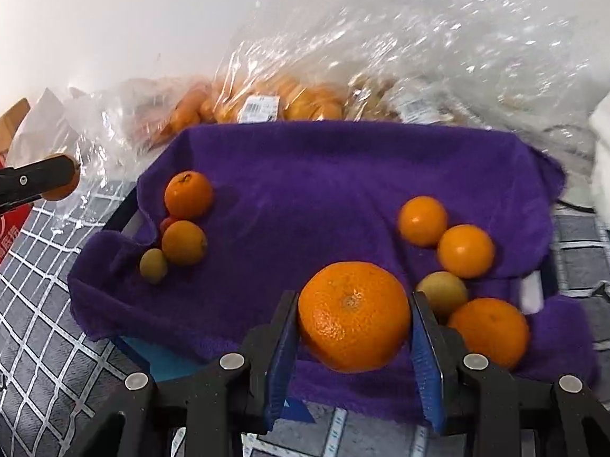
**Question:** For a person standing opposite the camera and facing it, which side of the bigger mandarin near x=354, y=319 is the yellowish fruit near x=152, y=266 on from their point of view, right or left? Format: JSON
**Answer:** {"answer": "right"}

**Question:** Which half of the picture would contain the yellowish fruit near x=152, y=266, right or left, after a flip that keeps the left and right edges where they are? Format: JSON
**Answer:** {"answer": "left"}

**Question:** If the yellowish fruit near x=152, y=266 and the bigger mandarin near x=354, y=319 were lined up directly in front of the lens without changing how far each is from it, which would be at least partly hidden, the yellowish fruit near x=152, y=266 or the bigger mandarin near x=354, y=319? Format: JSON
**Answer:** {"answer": "the yellowish fruit"}

